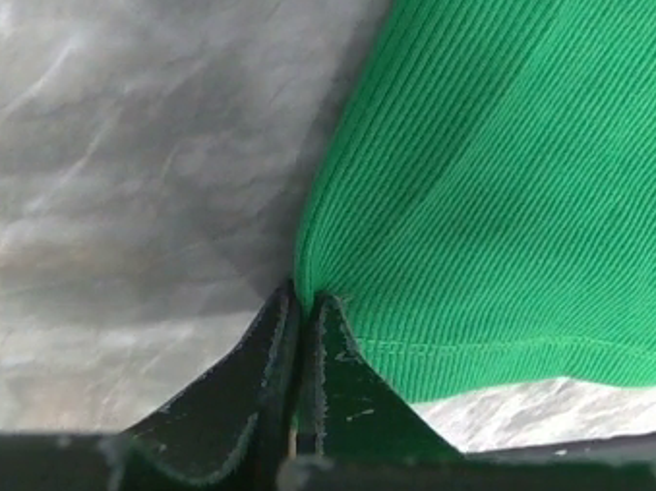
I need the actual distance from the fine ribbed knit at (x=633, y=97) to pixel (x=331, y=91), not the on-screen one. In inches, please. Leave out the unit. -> 2.4
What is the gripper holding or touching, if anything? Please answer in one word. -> Fabric.
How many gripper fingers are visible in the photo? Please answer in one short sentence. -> Two gripper fingers are visible.
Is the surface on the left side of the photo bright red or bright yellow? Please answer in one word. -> Neither (grey).
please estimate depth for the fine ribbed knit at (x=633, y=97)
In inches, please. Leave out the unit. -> 5.5
